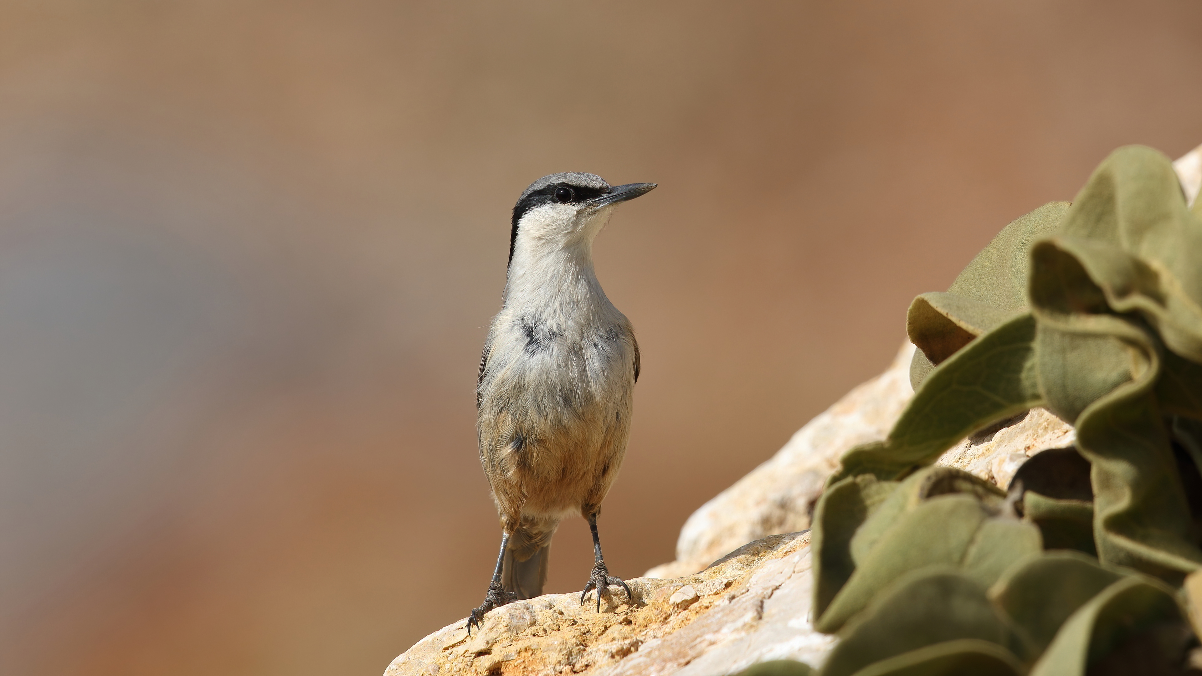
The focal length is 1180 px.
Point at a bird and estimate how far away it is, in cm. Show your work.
Location: (554, 385)
Opposite edges: (536, 594), (572, 172)
Span in pixels = √((572 - 536)² + (594 - 172)²) = 424 px
Physical span ≈ 12.5 cm
Distance = focal length × physical span / span in pixels = 1180 × 12.5 / 424 = 34.8 cm
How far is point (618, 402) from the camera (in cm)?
34.1
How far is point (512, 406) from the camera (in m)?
0.34
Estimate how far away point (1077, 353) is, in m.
0.16
